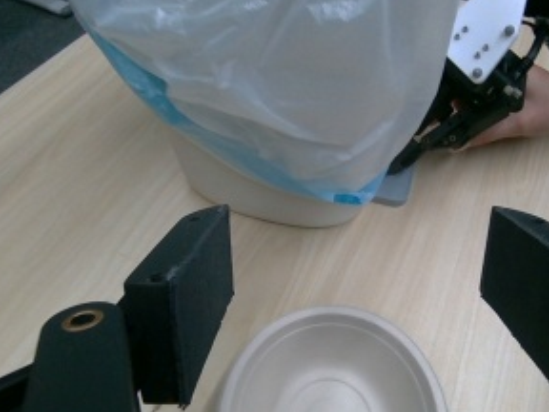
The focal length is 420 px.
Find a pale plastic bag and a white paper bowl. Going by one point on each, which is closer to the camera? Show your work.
Pale plastic bag: at (286, 65), depth ≈ 19.2 cm
White paper bowl: at (332, 376), depth ≈ 29.2 cm
Comparison: 19.2 < 29.2
Answer: pale plastic bag
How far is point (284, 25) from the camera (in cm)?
17.5
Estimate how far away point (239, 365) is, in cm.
25.1
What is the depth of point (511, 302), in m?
0.091
